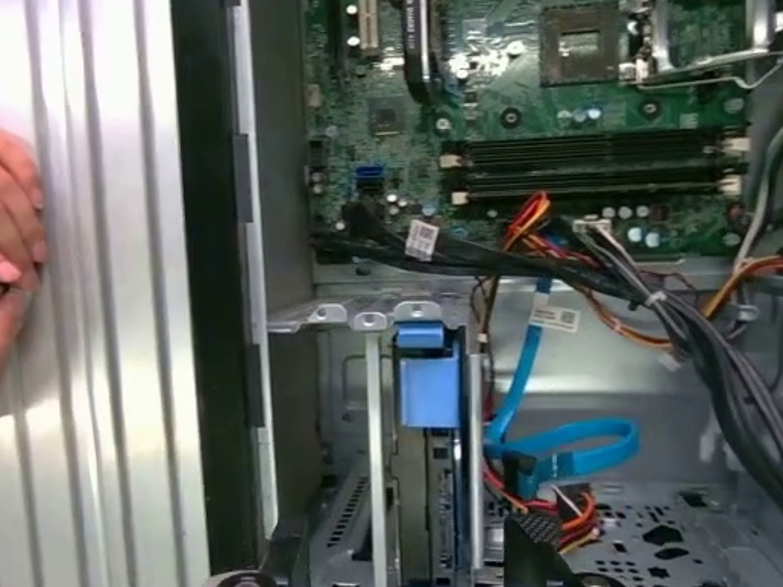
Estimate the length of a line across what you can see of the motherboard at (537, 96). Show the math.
Actual span ≈ 24.4 cm
Opposite edges: (305, 96), (747, 96)
Apparent span = 747 - 305 = 442 px
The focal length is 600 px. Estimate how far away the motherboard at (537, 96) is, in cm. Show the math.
Depth = focal length · actual span / apparent span = 600 · 24.4 / 442 = 33.1 cm
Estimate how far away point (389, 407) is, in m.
0.235
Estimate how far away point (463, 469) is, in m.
0.237
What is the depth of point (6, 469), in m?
0.448
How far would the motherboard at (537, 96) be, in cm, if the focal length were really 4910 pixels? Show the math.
Depth = focal length · actual span / apparent span = 4910 · 24.4 / 442 = 271.0 cm
